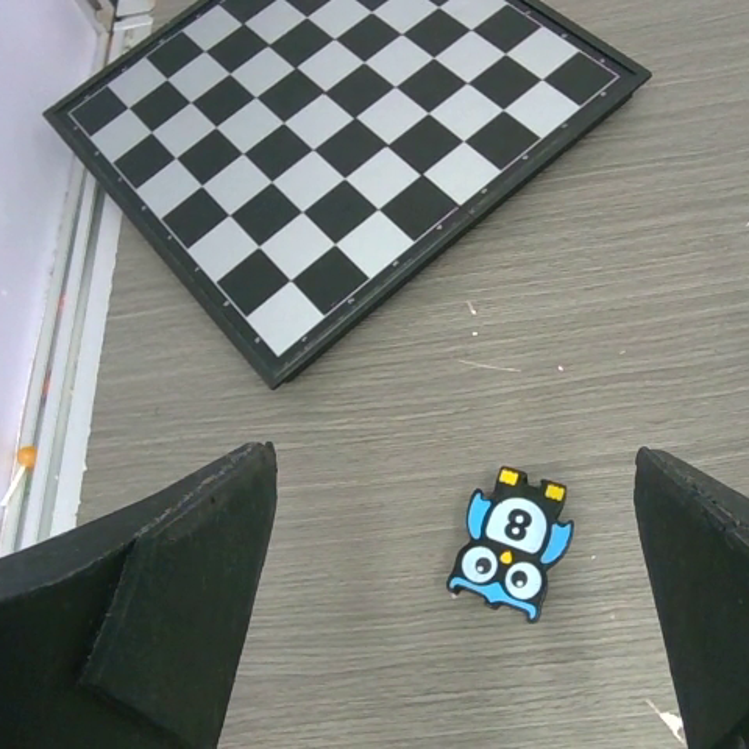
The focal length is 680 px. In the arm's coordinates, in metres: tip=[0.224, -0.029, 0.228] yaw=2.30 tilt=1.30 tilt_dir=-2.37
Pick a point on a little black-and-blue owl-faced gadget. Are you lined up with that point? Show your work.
Little black-and-blue owl-faced gadget: pixel (507, 540)
Going straight down, the gripper lands at: (509, 582)
Gap right in the image ~ 0.000 m
Gap up in the image ~ 0.021 m
Image right, in the arm's axes = (cos(yaw), sin(yaw)) = (cos(2.30), sin(2.30)) = (-0.666, 0.746)
Image up, in the arm's axes = (-sin(yaw), cos(yaw)) = (-0.746, -0.666)
Move = gap right * image right + gap up * image up = 0.000 * (-0.666, 0.746) + 0.021 * (-0.746, -0.666) = (-0.016, -0.014) m
Goal = tip + move = (0.224, -0.029) + (-0.016, -0.014) = (0.208, -0.043) m
Length of the move = sqrt((-0.016)**2 + (-0.014)**2) = 0.021 m
Lined up (within 0.02 m)? 0.021 >= 0.02, so no
